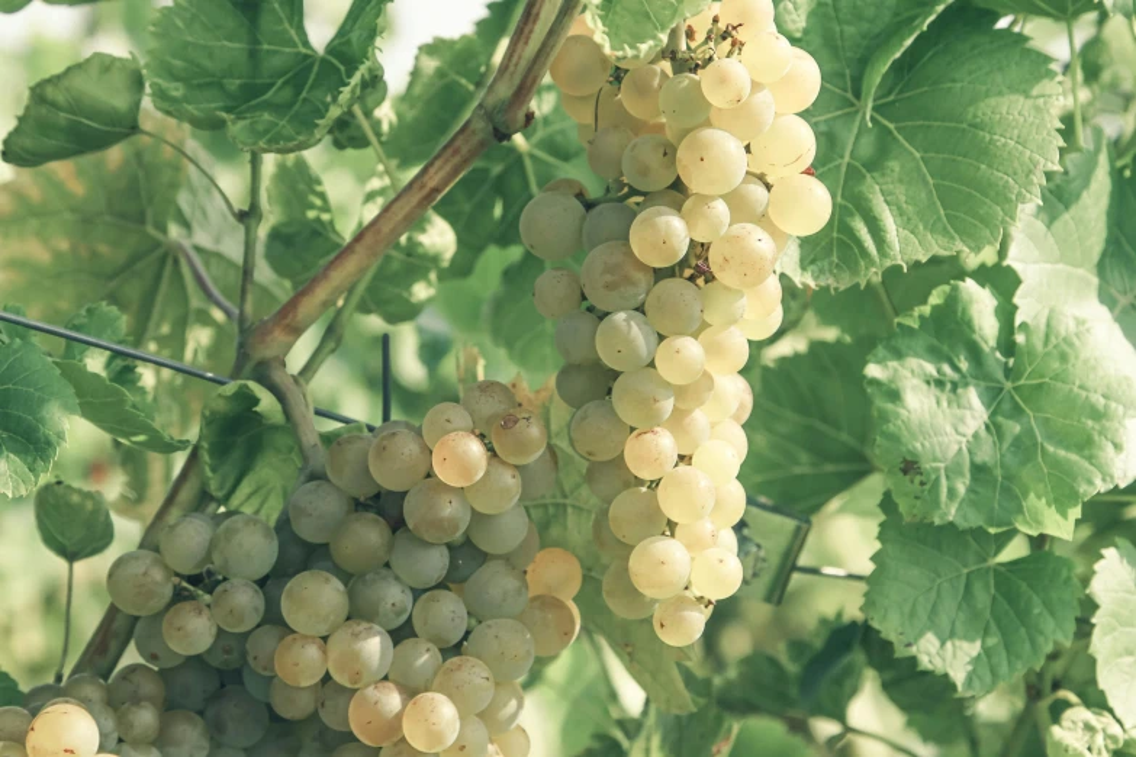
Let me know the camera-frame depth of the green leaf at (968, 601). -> Approximately 49.7 centimeters
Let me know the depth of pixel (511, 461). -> Approximately 41.8 centimeters
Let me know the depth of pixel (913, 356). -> Approximately 48.6 centimeters
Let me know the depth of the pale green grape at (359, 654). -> Approximately 40.4 centimeters
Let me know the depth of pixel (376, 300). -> Approximately 54.0 centimeters
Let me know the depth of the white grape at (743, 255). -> Approximately 40.2 centimeters
